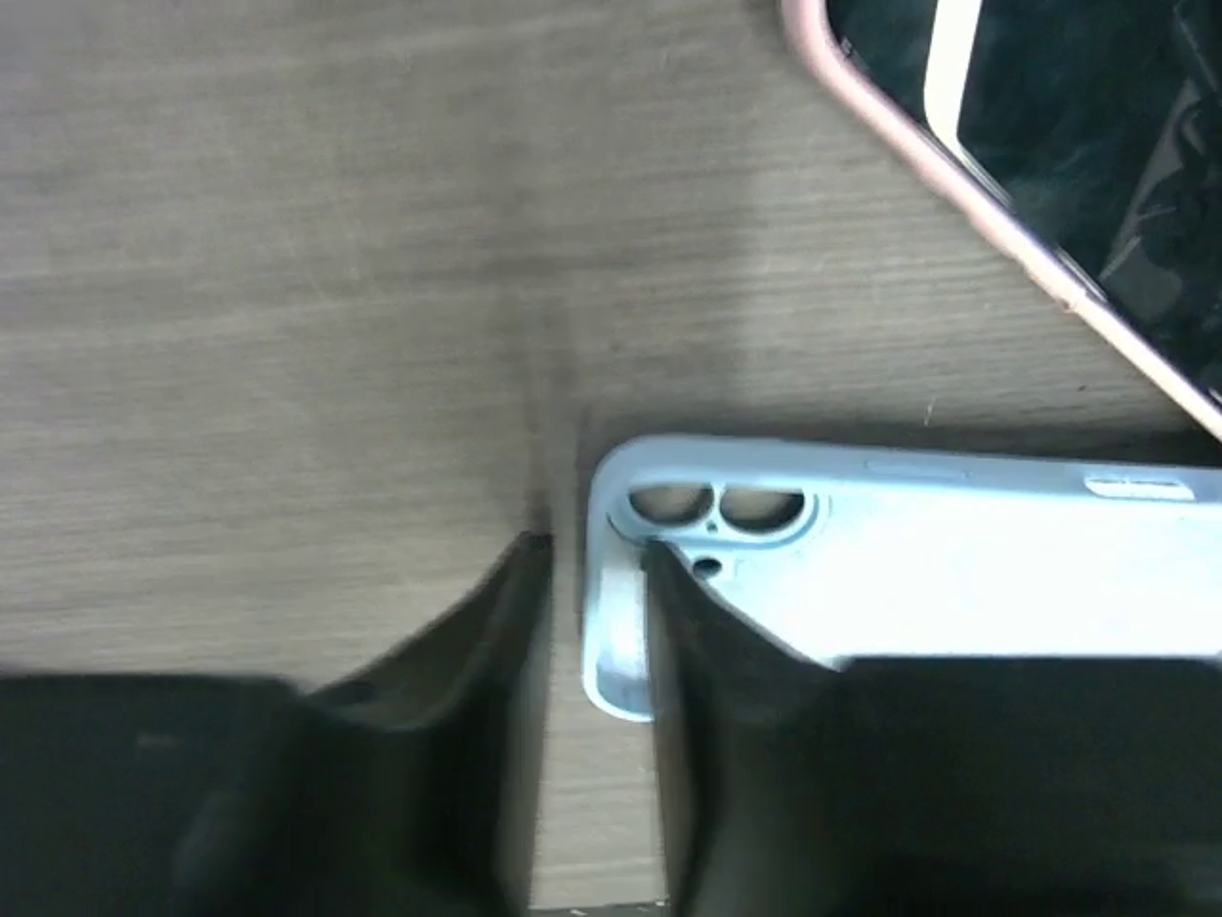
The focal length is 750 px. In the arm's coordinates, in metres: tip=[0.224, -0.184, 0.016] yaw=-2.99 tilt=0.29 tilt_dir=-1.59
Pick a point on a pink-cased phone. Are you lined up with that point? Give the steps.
Pink-cased phone: pixel (808, 27)
Spot straight below the gripper: (596, 554)
Offset right in the picture ≈ 0.026 m
Offset up in the picture ≈ 0.091 m
Picture right, in the arm's axes = (cos(yaw), sin(yaw)) = (cos(-2.99), sin(-2.99)) = (-0.989, -0.151)
Picture up, in the arm's axes = (-sin(yaw), cos(yaw)) = (0.151, -0.989)
Move = offset right × picture right + offset up × picture up = 0.026 × (-0.989, -0.151) + 0.091 × (0.151, -0.989) = (-0.012, -0.094) m
Target = tip + move = (0.224, -0.184) + (-0.012, -0.094) = (0.212, -0.278) m
Length of the move = √((-0.012)² + (-0.094)²) = 0.095 m
Lined up (within 0.02 m)? 0.095 ≥ 0.02, so no
